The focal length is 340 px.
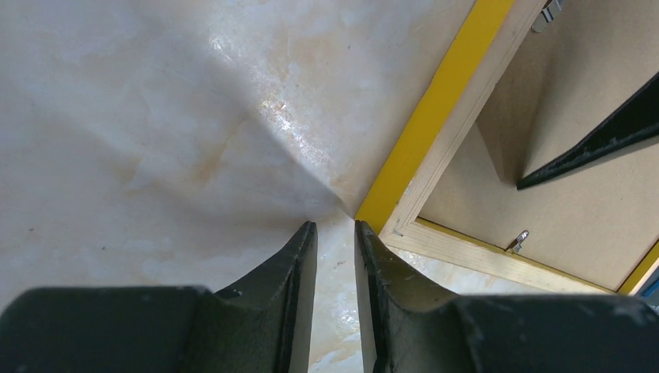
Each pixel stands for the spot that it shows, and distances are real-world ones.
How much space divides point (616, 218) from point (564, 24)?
0.177 m

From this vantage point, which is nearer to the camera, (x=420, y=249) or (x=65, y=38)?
(x=65, y=38)

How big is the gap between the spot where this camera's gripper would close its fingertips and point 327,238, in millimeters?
13

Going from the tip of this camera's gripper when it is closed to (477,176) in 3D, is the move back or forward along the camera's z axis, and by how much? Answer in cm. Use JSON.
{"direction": "forward", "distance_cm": 2.0}

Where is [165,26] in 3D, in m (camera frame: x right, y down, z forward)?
(-0.051, -0.048, 0.101)

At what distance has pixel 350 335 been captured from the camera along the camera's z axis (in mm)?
198

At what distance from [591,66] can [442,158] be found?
10.3 centimetres

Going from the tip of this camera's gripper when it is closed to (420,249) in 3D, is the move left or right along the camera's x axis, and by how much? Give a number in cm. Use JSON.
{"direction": "right", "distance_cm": 4.2}

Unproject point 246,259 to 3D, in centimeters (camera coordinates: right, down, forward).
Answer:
(-3.9, 3.2, 14.6)

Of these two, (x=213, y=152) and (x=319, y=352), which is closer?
(x=213, y=152)

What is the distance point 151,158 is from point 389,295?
0.092 m

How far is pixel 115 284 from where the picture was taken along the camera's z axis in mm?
127

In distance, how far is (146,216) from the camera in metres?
0.121

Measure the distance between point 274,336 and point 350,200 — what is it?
99mm

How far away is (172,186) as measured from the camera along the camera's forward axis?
12.1 centimetres

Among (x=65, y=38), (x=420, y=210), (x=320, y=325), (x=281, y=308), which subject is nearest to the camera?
(x=281, y=308)

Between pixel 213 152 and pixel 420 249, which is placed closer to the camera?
pixel 213 152

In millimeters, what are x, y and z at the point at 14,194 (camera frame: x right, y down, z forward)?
(-99, 3, 102)

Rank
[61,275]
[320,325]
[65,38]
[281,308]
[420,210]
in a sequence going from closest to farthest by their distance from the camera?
[281,308] < [65,38] < [61,275] < [420,210] < [320,325]

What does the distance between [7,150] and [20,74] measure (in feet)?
0.076

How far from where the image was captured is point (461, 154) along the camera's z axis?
159mm

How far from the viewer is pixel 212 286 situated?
145 millimetres

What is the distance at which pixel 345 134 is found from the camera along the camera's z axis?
0.141 meters

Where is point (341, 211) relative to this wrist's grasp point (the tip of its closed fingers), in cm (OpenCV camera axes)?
(0.3, -0.8, 0.8)

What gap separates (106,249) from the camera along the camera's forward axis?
120mm

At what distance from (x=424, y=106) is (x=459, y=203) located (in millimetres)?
56

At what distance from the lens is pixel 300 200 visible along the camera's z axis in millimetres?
145
